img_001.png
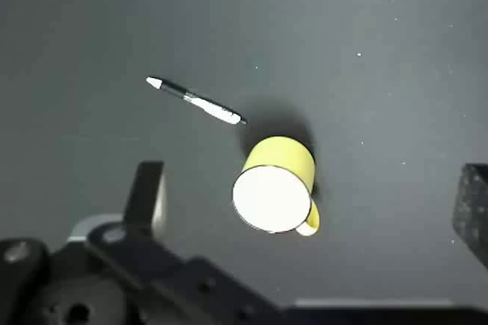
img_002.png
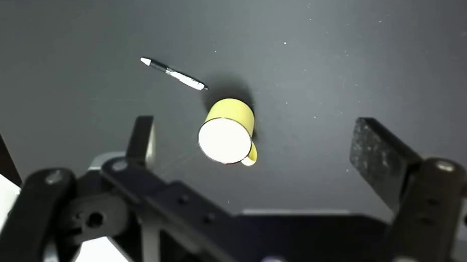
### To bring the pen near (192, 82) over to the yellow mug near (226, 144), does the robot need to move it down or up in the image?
Down

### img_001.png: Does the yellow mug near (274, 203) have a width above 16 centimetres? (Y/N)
N

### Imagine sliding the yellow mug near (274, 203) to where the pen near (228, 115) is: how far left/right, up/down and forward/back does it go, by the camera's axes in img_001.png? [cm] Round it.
5 centimetres left / 10 centimetres up / 6 centimetres forward

